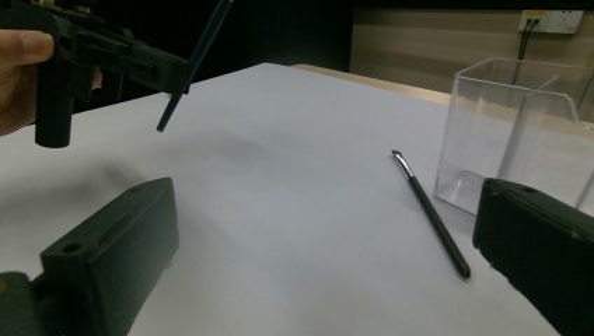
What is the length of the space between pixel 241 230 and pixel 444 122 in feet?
0.905

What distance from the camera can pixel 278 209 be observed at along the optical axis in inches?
9.78

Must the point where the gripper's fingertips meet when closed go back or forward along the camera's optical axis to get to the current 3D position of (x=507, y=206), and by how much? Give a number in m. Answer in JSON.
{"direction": "back", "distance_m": 0.038}

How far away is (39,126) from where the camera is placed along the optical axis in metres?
0.240

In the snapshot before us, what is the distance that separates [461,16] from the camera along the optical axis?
129.0 cm

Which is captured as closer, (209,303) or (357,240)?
(209,303)

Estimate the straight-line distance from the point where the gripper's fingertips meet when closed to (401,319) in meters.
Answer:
0.103

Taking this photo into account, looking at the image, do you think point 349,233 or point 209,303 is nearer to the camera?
point 209,303

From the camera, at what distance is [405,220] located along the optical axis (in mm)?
228

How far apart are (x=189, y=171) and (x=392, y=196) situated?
19.7cm

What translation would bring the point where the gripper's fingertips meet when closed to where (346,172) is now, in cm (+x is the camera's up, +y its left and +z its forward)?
(0.2, -3.8, 17.4)

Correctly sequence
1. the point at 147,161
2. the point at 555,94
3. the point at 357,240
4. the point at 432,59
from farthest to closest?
the point at 432,59 → the point at 147,161 → the point at 357,240 → the point at 555,94

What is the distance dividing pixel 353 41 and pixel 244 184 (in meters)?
1.673

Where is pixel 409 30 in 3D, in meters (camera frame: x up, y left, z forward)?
(0.672, -0.553, 1.480)

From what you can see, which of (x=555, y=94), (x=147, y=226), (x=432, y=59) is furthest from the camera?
(x=432, y=59)

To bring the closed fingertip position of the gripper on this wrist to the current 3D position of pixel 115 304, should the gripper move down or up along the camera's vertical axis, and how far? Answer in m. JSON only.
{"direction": "down", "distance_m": 0.020}

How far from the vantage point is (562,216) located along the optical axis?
64mm

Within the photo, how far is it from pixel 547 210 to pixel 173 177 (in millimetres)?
293

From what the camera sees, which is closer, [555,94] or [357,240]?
[555,94]

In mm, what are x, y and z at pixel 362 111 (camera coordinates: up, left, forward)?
(76, -88, 410)

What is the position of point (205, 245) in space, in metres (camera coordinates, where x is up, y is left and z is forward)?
(-0.056, 0.066, 0.219)

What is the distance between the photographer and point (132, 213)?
0.218 ft

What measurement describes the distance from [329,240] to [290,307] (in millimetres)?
57

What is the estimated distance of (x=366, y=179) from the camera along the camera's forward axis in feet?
0.904

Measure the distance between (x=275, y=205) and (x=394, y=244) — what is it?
0.098 metres

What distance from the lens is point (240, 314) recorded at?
17.2cm

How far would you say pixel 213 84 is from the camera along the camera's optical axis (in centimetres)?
56.3
